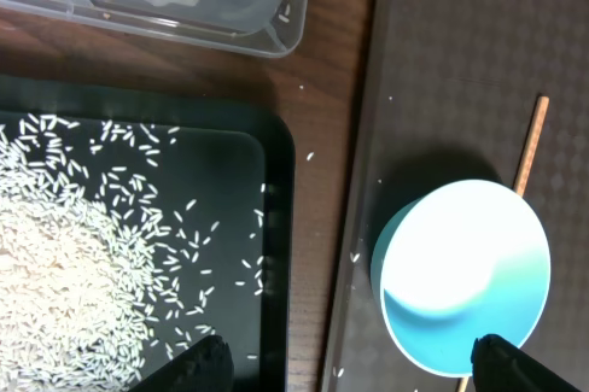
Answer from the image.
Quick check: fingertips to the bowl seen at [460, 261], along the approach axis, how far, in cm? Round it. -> 17cm.
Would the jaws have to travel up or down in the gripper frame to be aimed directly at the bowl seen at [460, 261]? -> Down.
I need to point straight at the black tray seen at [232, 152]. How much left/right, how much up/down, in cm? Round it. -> 7cm to the left and 1cm up.
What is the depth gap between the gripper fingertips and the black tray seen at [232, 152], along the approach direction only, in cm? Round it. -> 15cm.
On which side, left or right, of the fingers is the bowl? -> Right.
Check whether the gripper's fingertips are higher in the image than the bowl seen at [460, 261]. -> No.
